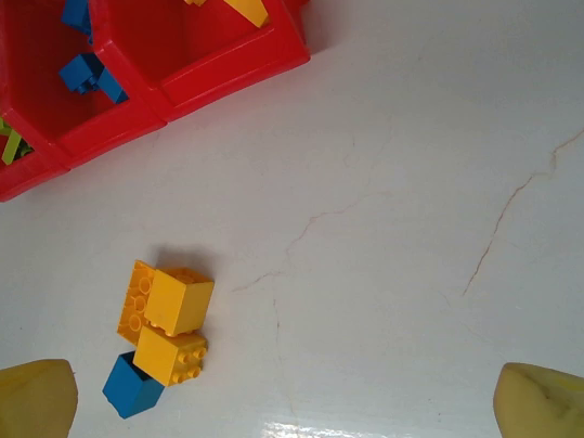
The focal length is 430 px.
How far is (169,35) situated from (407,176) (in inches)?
8.11

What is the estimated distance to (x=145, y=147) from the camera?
0.364m

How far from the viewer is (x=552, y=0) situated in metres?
0.225

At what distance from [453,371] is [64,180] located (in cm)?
38.6

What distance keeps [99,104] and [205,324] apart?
0.753 ft

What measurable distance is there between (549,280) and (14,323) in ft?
1.634

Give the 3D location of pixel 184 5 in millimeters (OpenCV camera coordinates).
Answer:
(-86, -170, 340)

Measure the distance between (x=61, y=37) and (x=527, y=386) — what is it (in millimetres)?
439

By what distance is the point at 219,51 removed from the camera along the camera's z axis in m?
0.269

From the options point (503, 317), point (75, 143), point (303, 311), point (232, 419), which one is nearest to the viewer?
point (503, 317)

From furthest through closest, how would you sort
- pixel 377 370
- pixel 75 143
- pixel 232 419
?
pixel 75 143 > pixel 232 419 > pixel 377 370

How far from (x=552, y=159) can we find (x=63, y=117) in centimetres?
36.5

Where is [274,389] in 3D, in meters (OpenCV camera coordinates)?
(-0.012, 0.118, 0.290)

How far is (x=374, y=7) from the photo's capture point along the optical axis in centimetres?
27.2

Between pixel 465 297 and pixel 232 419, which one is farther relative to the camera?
pixel 232 419

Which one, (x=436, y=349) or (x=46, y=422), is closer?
(x=46, y=422)

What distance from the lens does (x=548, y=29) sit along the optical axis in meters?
0.225

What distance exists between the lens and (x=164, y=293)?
302 millimetres

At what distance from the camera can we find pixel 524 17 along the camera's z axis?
23.1cm

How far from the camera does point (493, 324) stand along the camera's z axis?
228 millimetres

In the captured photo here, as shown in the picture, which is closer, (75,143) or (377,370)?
(377,370)

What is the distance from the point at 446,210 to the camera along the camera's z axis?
0.243 metres

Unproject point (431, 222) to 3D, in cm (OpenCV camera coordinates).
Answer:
(8.0, 0.2, 24.7)
